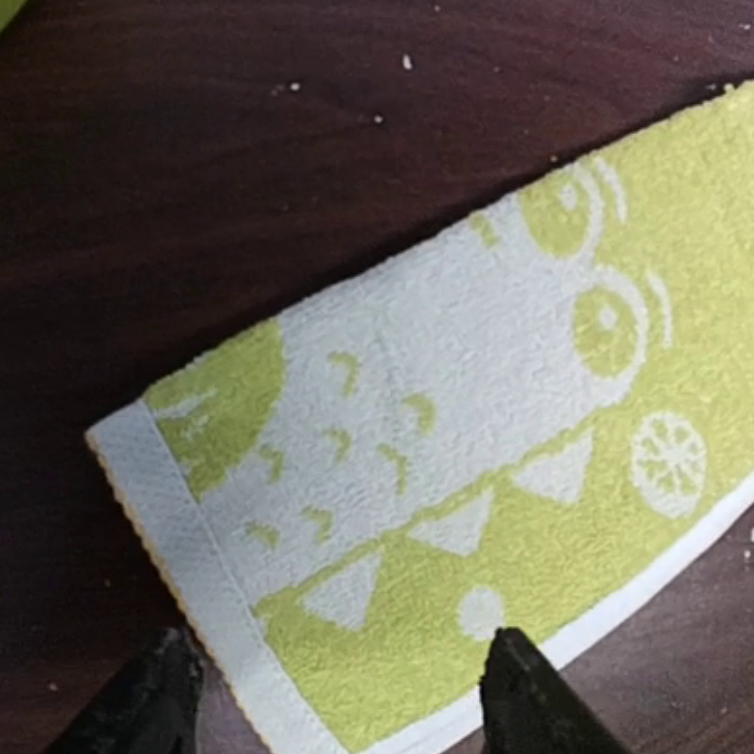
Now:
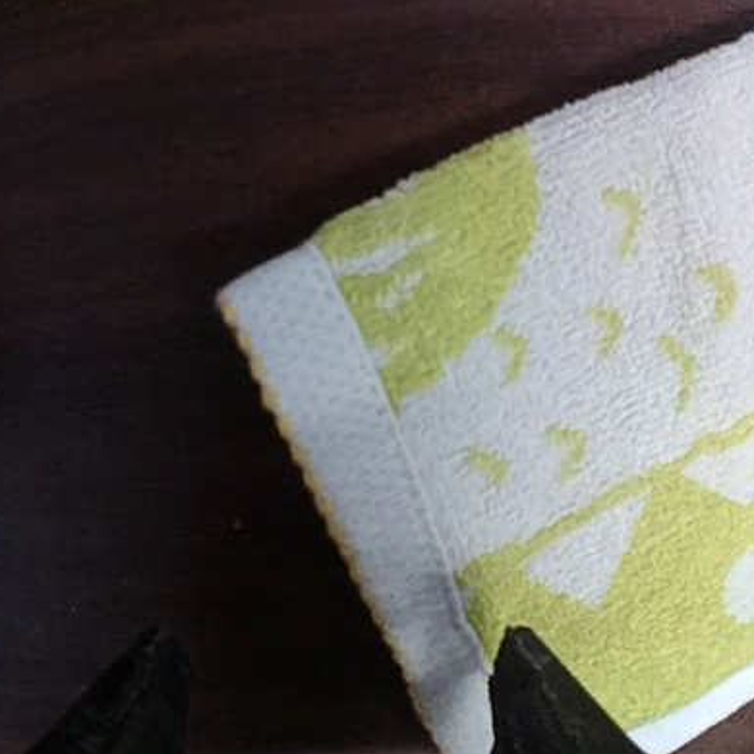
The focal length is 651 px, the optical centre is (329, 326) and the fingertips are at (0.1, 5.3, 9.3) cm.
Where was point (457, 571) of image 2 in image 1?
[251, 605]
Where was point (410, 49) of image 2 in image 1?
[205, 265]
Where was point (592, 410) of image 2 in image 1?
[333, 496]
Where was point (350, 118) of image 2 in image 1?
[167, 315]
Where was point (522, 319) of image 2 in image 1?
[278, 441]
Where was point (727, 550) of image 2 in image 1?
[454, 587]
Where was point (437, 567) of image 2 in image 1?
[237, 602]
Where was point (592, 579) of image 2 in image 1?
[351, 610]
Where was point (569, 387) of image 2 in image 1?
[315, 482]
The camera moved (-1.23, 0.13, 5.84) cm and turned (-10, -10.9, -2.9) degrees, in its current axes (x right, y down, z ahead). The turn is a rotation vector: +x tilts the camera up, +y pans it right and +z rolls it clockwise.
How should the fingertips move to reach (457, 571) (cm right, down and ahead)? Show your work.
Same point in image 1: (251, 605)
Lens distortion: too large to triangulate
Depth ≈ 9.8 cm
Right of the camera ≈ 2.1 cm
Down from the camera ≈ 3.9 cm
Offset = (right, down, depth) - fingertips = (2.1, 3.9, 9.8) - (0.1, 5.3, 9.3) = (2.0, -1.4, 0.5) cm
Is that point where the fingertips would close? maybe
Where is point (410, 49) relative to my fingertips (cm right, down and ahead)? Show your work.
Same point in image 1: (205, 265)
Lens distortion: too large to triangulate
Depth ≈ 10.0 cm
Right of the camera ≈ 1.3 cm
Down from the camera ≈ -4.5 cm
Offset = (right, down, depth) - fingertips = (1.3, -4.5, 10.0) - (0.1, 5.3, 9.3) = (1.2, -9.8, 0.7) cm
Is that point where the fingertips would close? no
